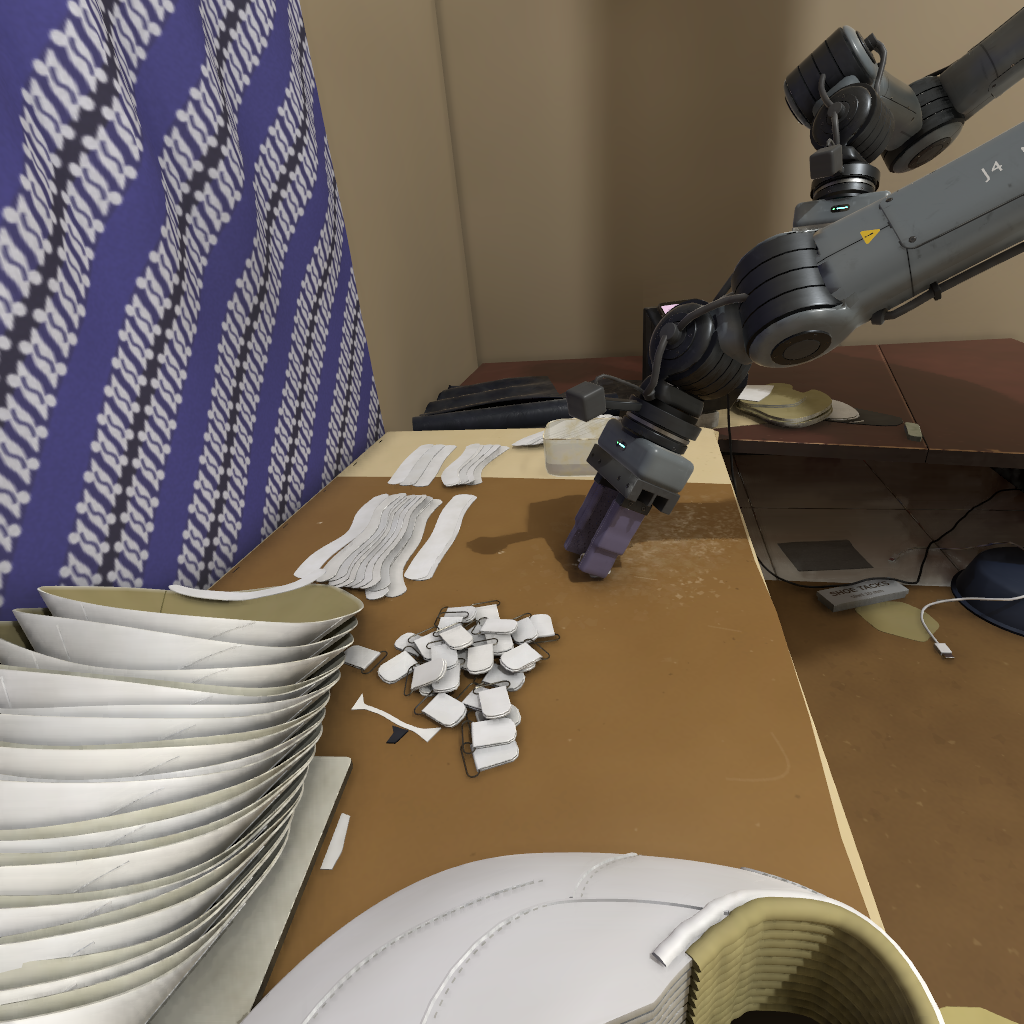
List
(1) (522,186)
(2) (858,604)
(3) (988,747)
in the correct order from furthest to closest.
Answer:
(1) (522,186), (2) (858,604), (3) (988,747)

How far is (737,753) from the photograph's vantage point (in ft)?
1.179

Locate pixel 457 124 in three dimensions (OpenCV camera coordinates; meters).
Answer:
(-0.128, -0.912, 1.336)

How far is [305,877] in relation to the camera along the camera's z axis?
12.21 inches

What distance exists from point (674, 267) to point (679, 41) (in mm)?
437

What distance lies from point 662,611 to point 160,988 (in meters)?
0.393

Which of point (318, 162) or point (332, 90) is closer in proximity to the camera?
point (318, 162)

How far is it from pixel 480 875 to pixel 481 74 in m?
1.548

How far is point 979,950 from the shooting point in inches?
19.77

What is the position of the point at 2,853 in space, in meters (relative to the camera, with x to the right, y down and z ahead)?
(-0.214, 0.143, 0.238)

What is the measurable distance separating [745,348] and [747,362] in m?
0.034

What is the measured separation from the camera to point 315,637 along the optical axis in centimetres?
43.5

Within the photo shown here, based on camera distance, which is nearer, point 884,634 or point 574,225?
point 884,634

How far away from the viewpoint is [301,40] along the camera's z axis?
0.752 metres

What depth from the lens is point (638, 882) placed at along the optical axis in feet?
0.648

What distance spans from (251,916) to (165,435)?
1.401ft

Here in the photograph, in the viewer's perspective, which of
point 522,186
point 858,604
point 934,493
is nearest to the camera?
point 858,604

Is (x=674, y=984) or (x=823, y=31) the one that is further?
(x=823, y=31)

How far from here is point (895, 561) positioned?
1031 millimetres

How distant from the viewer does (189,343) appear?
1.866 feet

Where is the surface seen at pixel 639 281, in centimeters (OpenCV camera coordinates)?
(31.8, -57.4, 141.4)

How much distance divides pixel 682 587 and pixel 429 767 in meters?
0.275

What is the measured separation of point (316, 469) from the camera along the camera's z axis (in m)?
0.799
